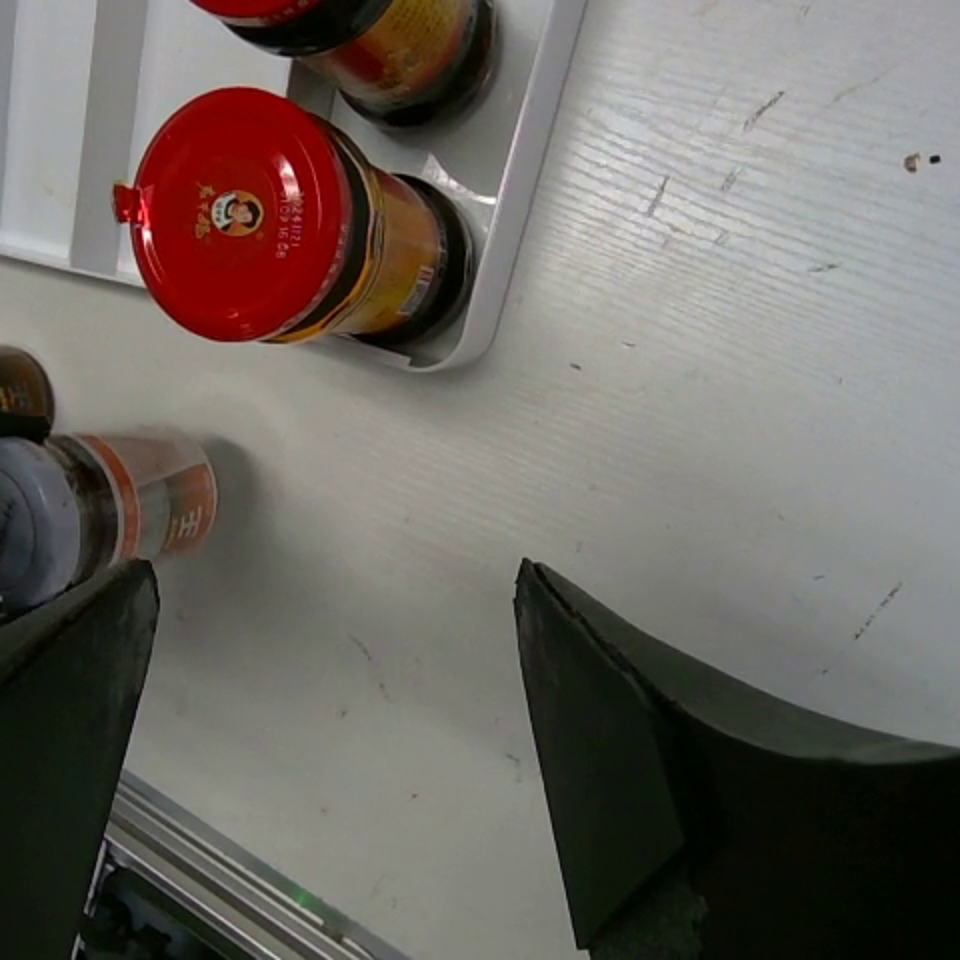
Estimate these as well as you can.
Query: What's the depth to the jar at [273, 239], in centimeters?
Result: 20.3 centimeters.
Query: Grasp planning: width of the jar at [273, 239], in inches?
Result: 2.4 inches.
